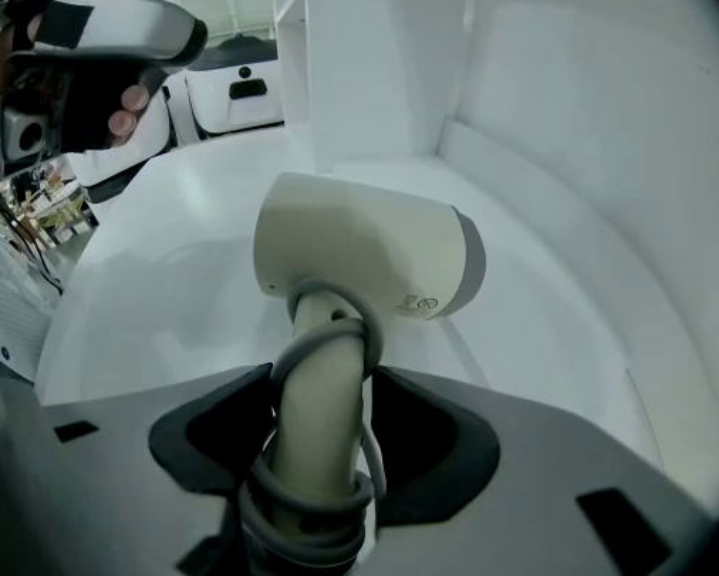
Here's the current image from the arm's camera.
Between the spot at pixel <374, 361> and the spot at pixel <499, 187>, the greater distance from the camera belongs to the spot at pixel <499, 187>.
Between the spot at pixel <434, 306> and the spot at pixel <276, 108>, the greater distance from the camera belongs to the spot at pixel <276, 108>.
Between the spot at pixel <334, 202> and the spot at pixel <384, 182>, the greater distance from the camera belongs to the spot at pixel <384, 182>.
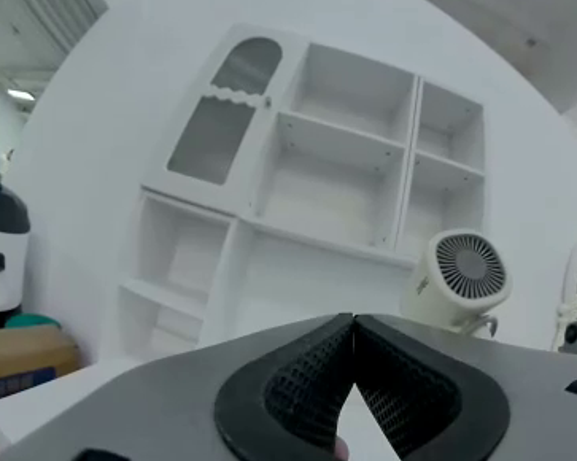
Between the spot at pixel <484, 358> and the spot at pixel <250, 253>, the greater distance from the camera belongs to the spot at pixel <250, 253>.
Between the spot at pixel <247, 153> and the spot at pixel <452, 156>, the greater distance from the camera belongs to the spot at pixel <452, 156>.
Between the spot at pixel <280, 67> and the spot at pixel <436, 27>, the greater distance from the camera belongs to the spot at pixel <436, 27>.
